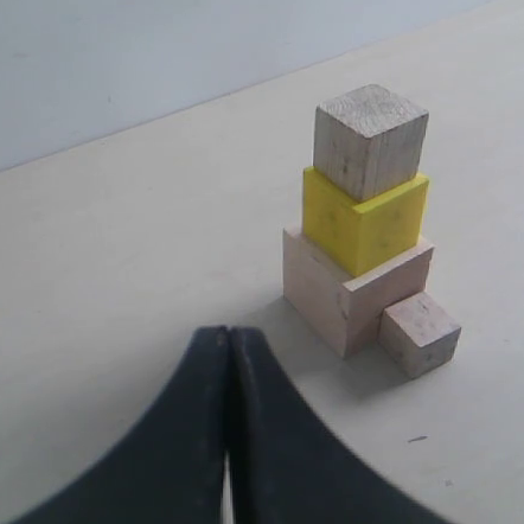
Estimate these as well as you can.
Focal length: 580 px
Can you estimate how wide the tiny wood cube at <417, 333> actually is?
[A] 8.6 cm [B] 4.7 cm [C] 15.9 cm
B
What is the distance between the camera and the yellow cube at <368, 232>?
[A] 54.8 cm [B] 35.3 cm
B
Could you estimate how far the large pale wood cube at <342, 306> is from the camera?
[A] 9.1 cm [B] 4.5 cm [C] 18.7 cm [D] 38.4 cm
D
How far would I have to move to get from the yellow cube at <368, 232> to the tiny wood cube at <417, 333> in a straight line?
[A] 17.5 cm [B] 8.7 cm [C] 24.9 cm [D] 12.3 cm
B
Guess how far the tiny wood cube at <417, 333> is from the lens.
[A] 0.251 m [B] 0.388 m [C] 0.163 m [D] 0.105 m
B
